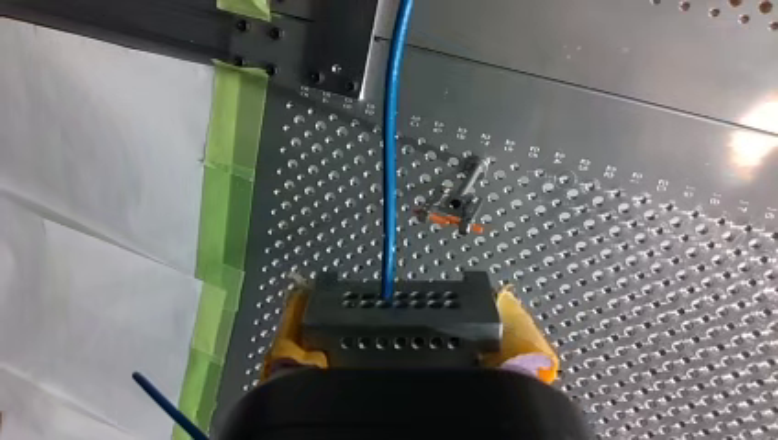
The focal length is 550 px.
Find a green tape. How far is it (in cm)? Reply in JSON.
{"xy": [239, 83], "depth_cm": 48.7}
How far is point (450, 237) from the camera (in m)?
0.482
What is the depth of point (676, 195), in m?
0.429
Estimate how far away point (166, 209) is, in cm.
54.6
